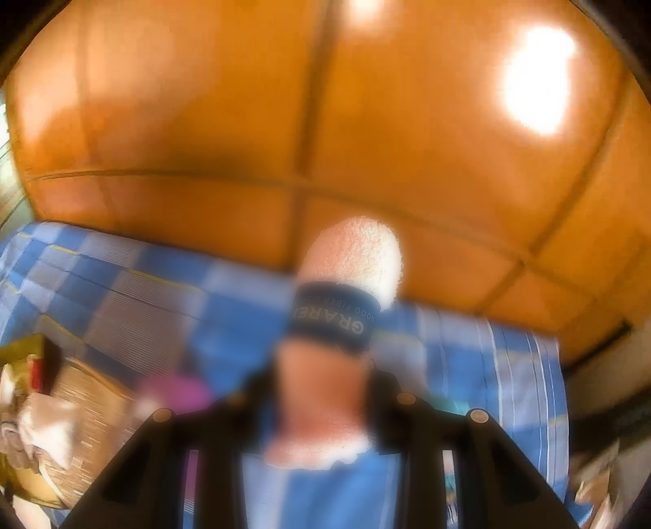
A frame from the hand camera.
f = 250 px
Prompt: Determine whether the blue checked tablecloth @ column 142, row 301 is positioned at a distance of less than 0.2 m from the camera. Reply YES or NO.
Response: NO

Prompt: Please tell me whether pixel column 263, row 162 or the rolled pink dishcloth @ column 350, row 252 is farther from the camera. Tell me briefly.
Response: My answer is pixel column 263, row 162.

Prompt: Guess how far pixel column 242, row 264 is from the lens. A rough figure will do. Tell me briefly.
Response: I'd estimate 0.41 m.

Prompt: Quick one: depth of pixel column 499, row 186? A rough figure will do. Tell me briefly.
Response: About 0.24 m.

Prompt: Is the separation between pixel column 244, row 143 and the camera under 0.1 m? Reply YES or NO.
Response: NO

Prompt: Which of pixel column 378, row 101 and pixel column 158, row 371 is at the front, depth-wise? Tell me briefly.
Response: pixel column 378, row 101

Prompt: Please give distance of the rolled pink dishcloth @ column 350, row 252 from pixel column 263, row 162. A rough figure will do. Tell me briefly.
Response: About 0.23 m apart.

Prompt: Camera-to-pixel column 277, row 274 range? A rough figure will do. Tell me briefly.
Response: Roughly 0.41 m from the viewpoint.

